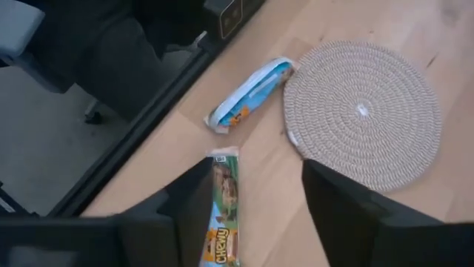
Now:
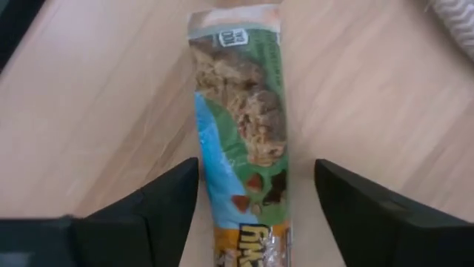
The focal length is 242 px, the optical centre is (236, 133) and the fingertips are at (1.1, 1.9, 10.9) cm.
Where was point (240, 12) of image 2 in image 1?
[224, 149]
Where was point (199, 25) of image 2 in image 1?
[209, 154]
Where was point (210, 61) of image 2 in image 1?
[212, 166]
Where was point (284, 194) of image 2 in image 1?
[235, 218]
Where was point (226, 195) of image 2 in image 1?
[213, 216]
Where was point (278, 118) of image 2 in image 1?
[235, 188]
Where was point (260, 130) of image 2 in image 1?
[228, 192]
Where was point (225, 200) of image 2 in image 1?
[213, 218]
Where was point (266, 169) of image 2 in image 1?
[229, 207]
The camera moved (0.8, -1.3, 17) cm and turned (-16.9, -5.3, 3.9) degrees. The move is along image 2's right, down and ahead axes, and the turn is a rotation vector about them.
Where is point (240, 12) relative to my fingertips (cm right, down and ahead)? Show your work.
Same point in image 1: (224, 149)
Lens distortion: small
With the camera's turn undone = (224, 149) rotated by (16.9, 5.3, -3.9) degrees = (245, 77)
Shift in y = 77 - 12 = 65 px
Pixels from centre = 77 - 133 = -56 px
Depth = (focal length * move down - pixels from centre * move ahead) / shift = (242 * (-1.3) - (-56) * 17) / 65 = (-314.6 - (-952)) / 65 = 637.4 / 65 = 9.8 cm
Right of the camera = (x - centre x) * depth / focal length = (240 - 236) * 9.8 / 242 = 0.2 cm
Down from the camera = (y - centre y) * depth / focal length = (12 - 133) * 9.8 / 242 = -4.9 cm
Offset = (right, down, depth) - fingertips = (0.2, -4.9, 9.8) - (1.1, 1.9, 10.9) = (-0.9, -6.8, -1.1) cm
Between the fingers? no
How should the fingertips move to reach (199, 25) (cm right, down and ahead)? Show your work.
Same point in image 1: (209, 154)
Lens distortion: small
With the camera's turn undone = (209, 154) rotated by (16.9, 5.3, -3.9) degrees = (230, 83)
Shift in y = 83 - 25 = 58 px
Pixels from centre = 83 - 133 = -50 px
Depth = (focal length * move down - pixels from centre * move ahead) / shift = (242 * (-1.3) - (-50) * 17) / 58 = (-314.6 - (-850)) / 58 = 535.4 / 58 = 9.2 cm
Right of the camera = (x - centre x) * depth / focal length = (199 - 236) * 9.2 / 242 = -1.4 cm
Down from the camera = (y - centre y) * depth / focal length = (25 - 133) * 9.2 / 242 = -4.1 cm
Offset = (right, down, depth) - fingertips = (-1.4, -4.1, 9.2) - (1.1, 1.9, 10.9) = (-2.5, -6.0, -1.7) cm
Between the fingers? no
